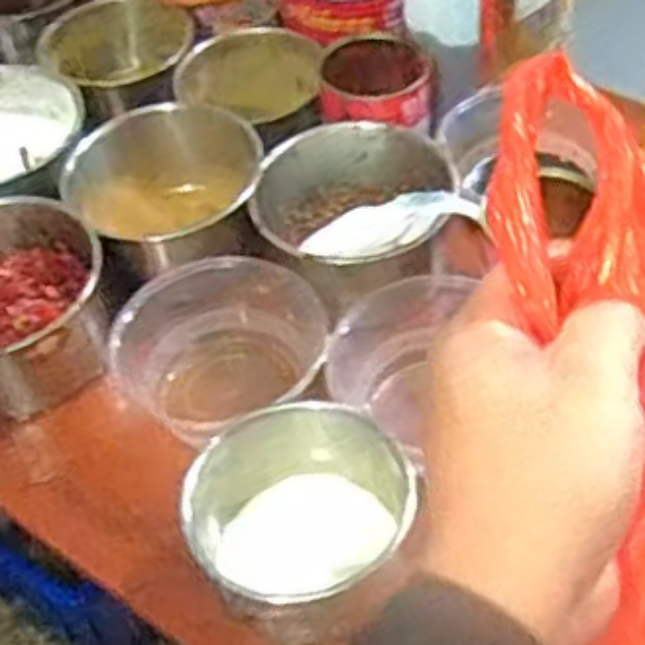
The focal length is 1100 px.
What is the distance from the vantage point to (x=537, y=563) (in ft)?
0.911

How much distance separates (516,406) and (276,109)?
0.896 metres

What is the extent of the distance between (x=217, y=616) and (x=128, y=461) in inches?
6.31

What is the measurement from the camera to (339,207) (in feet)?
3.315

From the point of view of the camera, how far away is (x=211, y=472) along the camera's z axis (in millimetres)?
793

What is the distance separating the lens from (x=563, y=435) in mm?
286

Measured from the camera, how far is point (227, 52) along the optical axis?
1.103 metres

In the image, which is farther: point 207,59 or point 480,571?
point 207,59

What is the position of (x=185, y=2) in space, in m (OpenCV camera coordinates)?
(-0.145, -0.338, 1.157)

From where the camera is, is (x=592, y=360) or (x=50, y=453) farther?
(x=50, y=453)

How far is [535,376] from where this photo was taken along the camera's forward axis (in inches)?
11.77

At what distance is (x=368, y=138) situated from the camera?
0.984 m

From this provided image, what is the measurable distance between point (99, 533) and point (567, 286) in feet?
1.906

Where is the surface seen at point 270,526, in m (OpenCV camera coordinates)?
(-0.039, 0.153, 0.836)

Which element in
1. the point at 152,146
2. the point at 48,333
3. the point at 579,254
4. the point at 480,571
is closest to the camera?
the point at 480,571

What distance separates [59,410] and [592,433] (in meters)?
0.710

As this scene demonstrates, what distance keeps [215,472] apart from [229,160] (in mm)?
360

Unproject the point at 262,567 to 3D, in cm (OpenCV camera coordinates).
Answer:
(-4.4, 18.1, 82.3)

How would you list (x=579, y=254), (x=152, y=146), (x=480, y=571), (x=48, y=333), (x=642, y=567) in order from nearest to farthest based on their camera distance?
1. (x=480, y=571)
2. (x=642, y=567)
3. (x=579, y=254)
4. (x=48, y=333)
5. (x=152, y=146)

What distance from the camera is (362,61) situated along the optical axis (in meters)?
1.047

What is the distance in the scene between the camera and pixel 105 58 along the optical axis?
3.880 ft

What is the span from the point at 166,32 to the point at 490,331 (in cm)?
92.9

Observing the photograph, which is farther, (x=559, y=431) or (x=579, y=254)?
(x=579, y=254)
